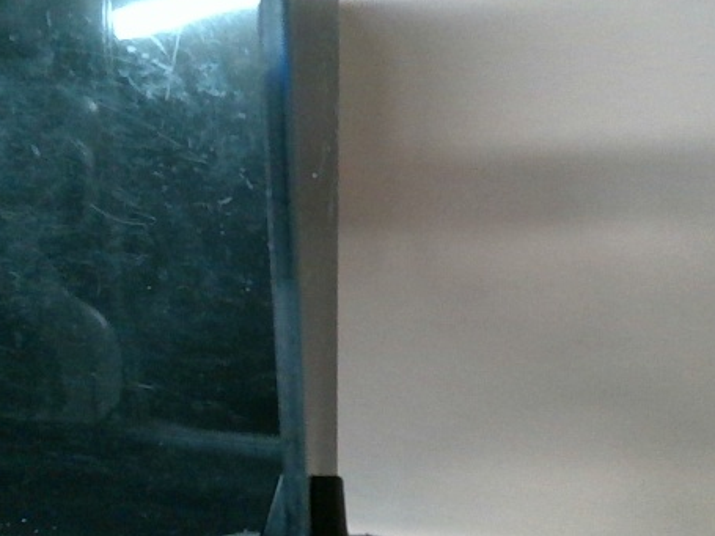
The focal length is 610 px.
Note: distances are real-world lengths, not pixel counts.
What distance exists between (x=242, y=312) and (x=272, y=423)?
4.8 cm

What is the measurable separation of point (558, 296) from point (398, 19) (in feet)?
0.47

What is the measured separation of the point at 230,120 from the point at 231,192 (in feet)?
0.08

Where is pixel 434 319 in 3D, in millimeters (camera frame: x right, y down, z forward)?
(37, 25, 295)

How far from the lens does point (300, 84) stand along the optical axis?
0.10m

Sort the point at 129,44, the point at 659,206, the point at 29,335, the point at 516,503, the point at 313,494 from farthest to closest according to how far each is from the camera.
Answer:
the point at 516,503, the point at 659,206, the point at 29,335, the point at 129,44, the point at 313,494

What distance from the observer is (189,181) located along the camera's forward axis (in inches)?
8.22

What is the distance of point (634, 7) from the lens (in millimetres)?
243

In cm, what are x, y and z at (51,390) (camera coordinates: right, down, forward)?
(-12.2, 4.9, 23.9)

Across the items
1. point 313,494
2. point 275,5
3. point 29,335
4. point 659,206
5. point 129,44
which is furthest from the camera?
point 659,206

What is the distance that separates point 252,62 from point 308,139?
9.7 cm

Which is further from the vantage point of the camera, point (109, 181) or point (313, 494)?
point (109, 181)

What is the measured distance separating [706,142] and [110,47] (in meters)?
0.23

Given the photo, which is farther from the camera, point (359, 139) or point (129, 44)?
point (359, 139)

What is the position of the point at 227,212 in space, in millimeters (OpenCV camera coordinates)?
(-45, -19, 212)

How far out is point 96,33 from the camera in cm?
19.4

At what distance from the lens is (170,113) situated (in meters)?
0.20

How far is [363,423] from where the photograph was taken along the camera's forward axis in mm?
317

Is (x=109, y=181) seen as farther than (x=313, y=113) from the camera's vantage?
Yes

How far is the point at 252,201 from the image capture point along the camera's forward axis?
0.21m

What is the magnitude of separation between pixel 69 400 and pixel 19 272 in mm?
54

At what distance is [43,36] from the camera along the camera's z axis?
0.20 m

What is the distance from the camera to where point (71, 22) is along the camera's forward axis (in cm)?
19.3
